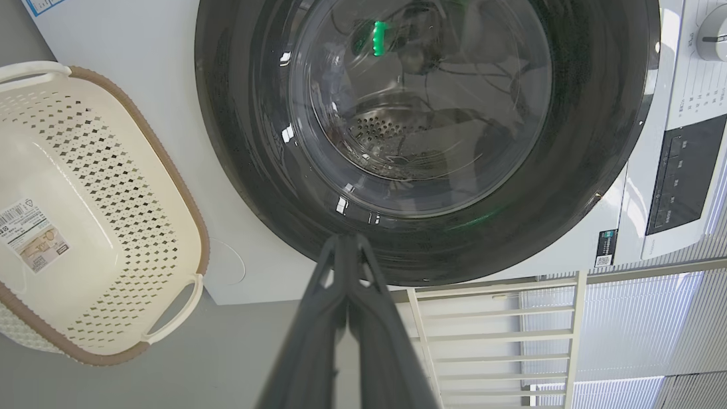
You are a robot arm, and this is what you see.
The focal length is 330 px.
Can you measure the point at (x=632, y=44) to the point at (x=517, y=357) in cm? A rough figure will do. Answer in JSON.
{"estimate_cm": 163}
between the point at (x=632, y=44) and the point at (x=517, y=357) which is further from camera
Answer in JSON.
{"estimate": "point at (x=517, y=357)"}
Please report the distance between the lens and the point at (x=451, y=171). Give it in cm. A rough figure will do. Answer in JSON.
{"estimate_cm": 39}
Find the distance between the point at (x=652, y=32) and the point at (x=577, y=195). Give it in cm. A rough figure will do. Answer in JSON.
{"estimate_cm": 16}
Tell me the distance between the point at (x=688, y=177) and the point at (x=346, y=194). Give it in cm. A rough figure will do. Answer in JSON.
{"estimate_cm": 40}
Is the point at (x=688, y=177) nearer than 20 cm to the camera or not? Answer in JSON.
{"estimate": false}
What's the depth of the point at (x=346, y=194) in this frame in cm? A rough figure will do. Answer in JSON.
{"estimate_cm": 42}
